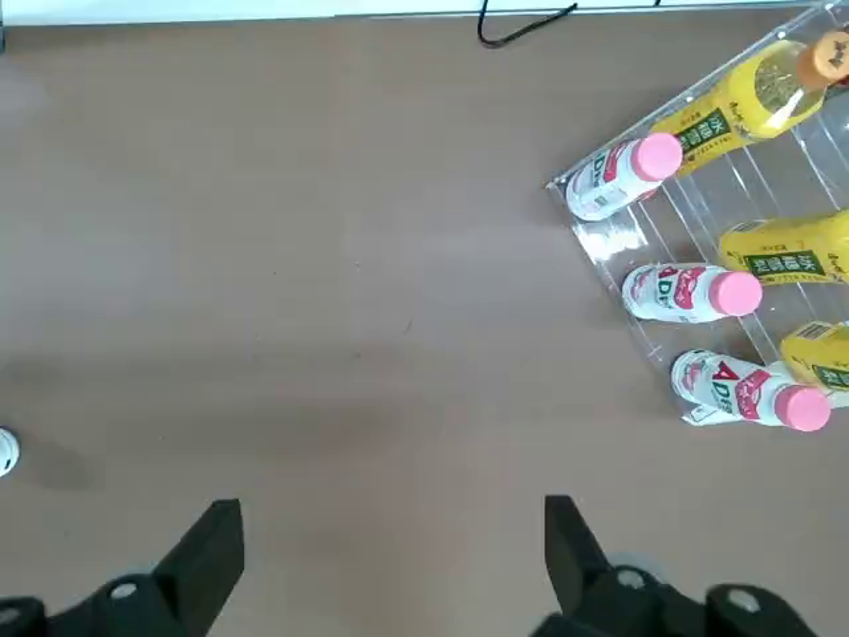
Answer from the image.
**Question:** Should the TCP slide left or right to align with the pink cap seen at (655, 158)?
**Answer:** Right.

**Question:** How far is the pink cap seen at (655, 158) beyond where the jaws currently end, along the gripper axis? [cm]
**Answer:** 30.4 centimeters.

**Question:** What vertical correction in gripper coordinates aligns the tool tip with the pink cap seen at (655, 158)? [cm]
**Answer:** 16.0 centimeters up.

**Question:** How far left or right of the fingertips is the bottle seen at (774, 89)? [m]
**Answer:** 0.256 meters to the right.

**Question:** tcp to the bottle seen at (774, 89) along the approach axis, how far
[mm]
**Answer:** 233 millimeters.

